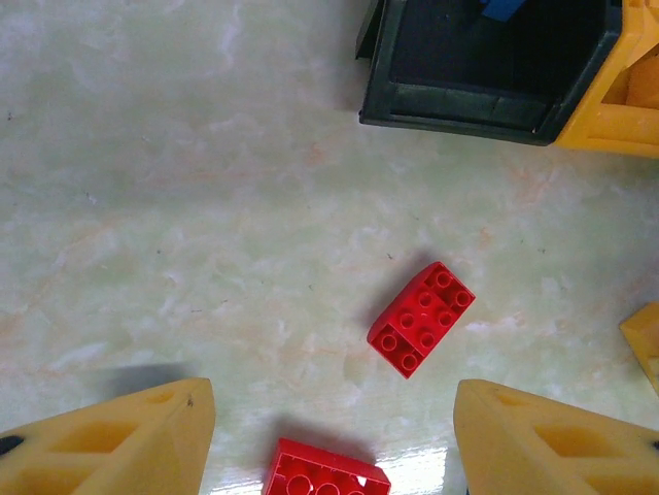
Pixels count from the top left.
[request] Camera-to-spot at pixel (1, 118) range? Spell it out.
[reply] Twenty-two centimetres.
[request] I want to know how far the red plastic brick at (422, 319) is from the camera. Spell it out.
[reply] Twenty-three centimetres.
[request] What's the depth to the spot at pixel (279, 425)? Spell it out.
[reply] Twenty-three centimetres.
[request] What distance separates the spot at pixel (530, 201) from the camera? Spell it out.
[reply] Twenty-seven centimetres.
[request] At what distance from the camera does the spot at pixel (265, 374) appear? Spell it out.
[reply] Twenty-three centimetres.
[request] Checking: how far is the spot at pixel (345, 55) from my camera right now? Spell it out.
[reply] Twenty-six centimetres.
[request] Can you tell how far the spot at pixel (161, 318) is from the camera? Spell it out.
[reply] Twenty-three centimetres.
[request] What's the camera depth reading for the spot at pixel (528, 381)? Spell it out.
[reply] Twenty-six centimetres.
